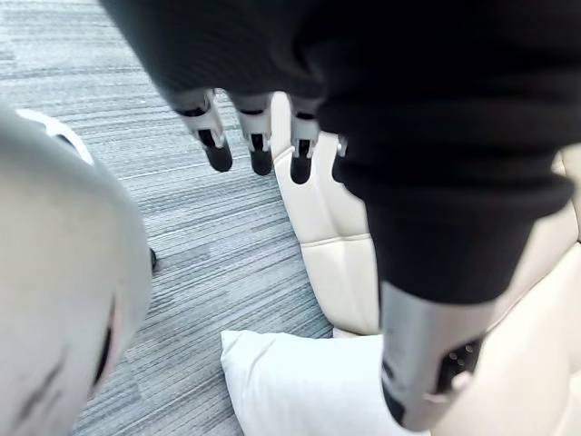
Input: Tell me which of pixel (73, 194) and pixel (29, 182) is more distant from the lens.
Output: Pixel (73, 194).
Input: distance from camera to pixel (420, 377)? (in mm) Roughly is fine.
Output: 72 millimetres.
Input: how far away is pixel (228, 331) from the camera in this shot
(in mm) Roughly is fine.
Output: 556 millimetres.
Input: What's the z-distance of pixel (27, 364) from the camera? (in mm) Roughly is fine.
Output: 118 millimetres.
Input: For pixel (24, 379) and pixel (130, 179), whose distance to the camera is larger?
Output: Pixel (130, 179).
